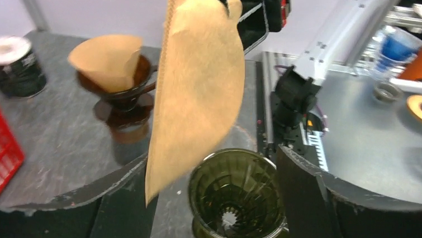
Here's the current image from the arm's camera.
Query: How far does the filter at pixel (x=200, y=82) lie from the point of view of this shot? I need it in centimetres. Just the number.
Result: 13.7
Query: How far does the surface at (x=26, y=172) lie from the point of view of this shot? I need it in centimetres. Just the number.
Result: 46.1
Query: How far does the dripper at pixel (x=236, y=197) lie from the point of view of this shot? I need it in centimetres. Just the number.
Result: 30.5
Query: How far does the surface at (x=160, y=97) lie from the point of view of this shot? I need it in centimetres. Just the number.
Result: 11.6
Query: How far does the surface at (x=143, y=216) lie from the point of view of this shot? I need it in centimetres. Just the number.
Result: 11.1
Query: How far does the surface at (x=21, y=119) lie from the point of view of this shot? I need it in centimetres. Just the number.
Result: 54.1
